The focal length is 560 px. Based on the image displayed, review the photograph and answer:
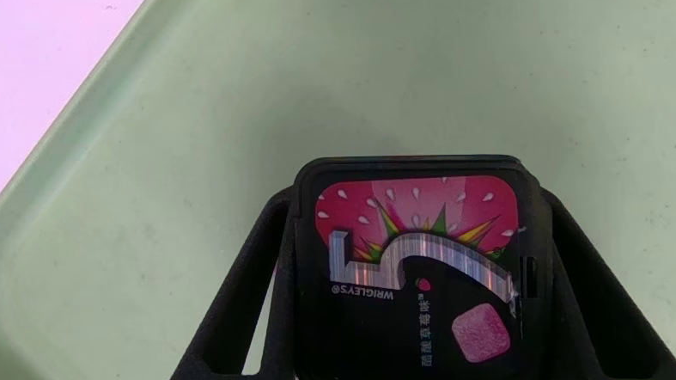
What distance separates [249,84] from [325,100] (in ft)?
0.086

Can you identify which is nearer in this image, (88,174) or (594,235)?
(594,235)

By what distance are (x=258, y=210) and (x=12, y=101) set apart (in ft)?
0.331

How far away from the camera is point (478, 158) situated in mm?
99

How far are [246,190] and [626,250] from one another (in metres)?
0.119

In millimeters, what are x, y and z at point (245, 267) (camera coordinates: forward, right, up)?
(108, -18, -15)

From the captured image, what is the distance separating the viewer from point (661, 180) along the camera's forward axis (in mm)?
161

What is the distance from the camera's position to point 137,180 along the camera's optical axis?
0.193m

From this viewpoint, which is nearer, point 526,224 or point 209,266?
point 526,224

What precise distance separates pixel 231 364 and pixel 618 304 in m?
0.068

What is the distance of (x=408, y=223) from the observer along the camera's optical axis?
0.319 feet

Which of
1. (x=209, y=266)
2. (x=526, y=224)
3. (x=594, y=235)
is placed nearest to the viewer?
(x=526, y=224)

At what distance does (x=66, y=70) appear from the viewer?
203mm

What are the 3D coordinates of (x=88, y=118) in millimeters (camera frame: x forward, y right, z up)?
(196, -86, 24)

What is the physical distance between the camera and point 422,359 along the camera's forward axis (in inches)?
3.78

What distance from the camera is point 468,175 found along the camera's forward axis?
3.80 inches

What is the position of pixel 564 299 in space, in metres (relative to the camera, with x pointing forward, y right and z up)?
(0.095, 0.040, -0.019)

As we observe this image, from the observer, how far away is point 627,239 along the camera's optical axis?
16.2 cm

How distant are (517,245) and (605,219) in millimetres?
84

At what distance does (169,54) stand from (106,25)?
1.09 inches

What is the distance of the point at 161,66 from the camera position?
0.637 ft

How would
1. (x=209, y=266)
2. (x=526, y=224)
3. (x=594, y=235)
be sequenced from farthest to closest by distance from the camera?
(x=209, y=266) → (x=594, y=235) → (x=526, y=224)

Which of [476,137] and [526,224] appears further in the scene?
[476,137]
